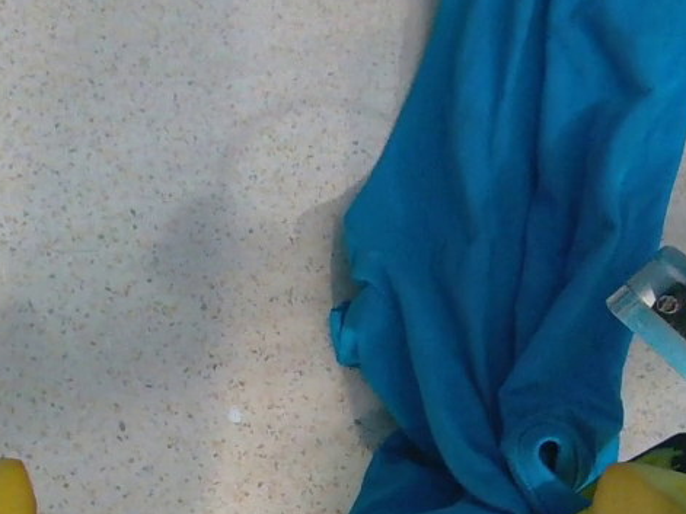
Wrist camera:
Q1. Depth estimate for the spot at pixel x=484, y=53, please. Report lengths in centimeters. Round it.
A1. 44

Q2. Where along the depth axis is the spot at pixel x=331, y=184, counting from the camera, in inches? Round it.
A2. 16

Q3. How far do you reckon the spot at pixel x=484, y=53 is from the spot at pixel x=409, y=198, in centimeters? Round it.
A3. 13

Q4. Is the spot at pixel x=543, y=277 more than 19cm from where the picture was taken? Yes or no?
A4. Yes.

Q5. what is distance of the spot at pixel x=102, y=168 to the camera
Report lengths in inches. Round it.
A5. 15

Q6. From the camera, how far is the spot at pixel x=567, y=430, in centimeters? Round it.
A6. 23

